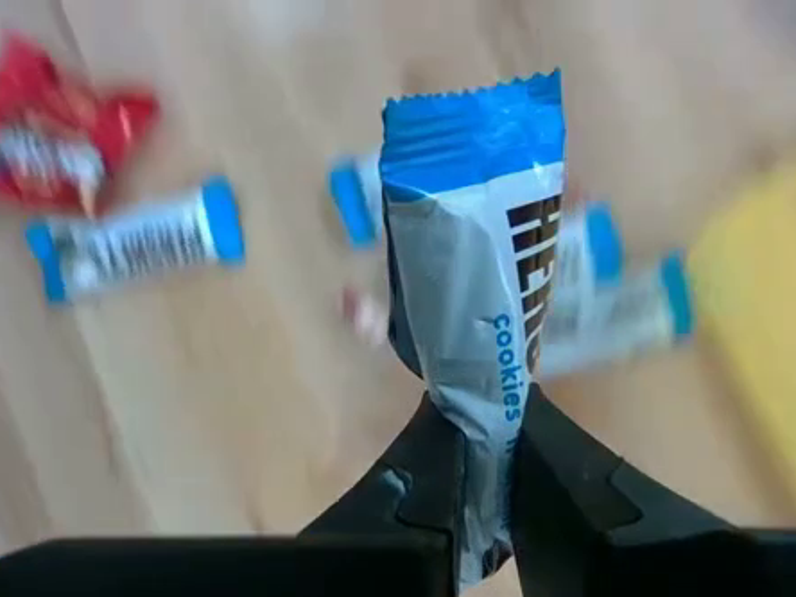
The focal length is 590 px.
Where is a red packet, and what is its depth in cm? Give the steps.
Location: (51, 137)
Edge pixels: (22, 205), (77, 77)
Apparent span = √((77 − 22)² + (205 − 77)²) = 139 px
True span ≈ 6.3 cm
Distance from the camera = focal length × true span / apparent span = 590 × 6.3 / 139 = 26.7 cm
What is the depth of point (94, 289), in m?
0.26
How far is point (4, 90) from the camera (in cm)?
26.0
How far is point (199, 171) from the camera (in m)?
0.26
